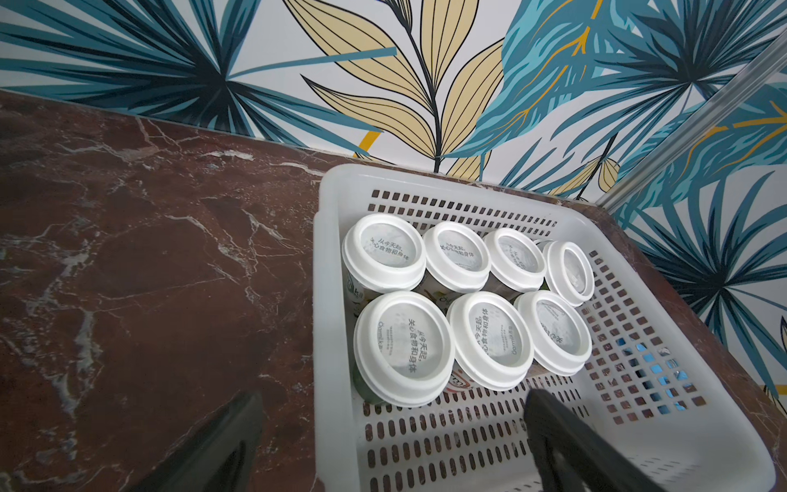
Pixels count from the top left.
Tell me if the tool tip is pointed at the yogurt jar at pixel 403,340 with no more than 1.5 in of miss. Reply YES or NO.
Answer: NO
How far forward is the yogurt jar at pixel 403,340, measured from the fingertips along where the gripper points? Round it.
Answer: ~8 cm
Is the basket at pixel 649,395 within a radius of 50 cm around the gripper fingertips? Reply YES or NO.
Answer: YES
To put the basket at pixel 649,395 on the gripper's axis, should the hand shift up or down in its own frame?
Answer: down
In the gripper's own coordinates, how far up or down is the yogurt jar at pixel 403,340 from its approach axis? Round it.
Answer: 5 cm down
